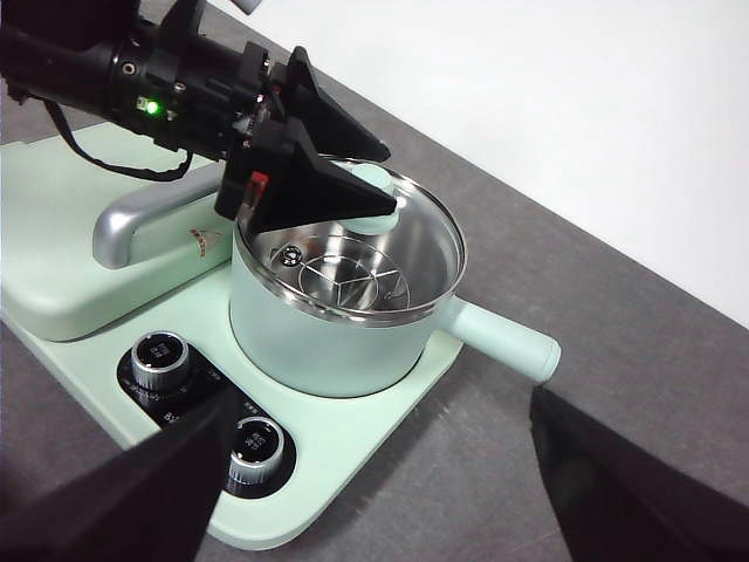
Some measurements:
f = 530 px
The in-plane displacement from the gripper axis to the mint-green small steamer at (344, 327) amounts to 2.4 centimetres to the left and 6.6 centimetres down.
